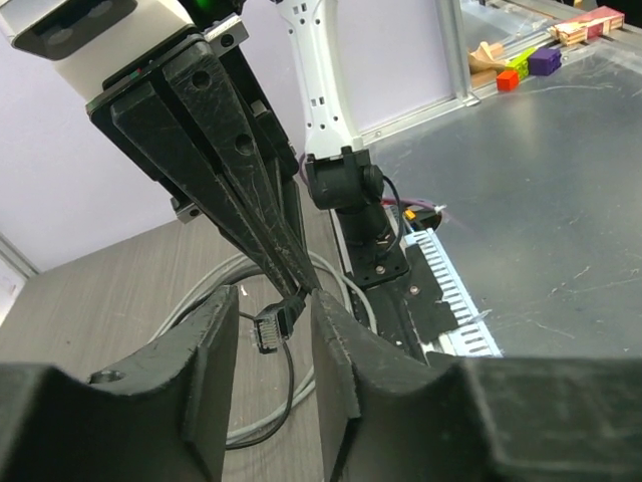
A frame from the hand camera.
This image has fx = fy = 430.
Tell me how far into the scene the plug at x=274, y=325 sits, measured from the camera. Answer in cm. Just the number.
16.0
Compute the depth difference, the spot at x=397, y=150 minus the spot at x=123, y=375. Answer in cm. Just the number.
71.1
How far from the camera would you say the spot at x=38, y=46 is in cm? Just the number.
14.4
dist the plug at x=274, y=325 to the spot at x=123, y=375 in cm? Just the number.
9.2
distance from the spot at x=342, y=463 to the spot at x=397, y=150 in cm? Just the number.
74.7
I want to know how far the spot at x=425, y=167 is from the spot at x=38, y=46. Answer in cm. Just the number.
63.4
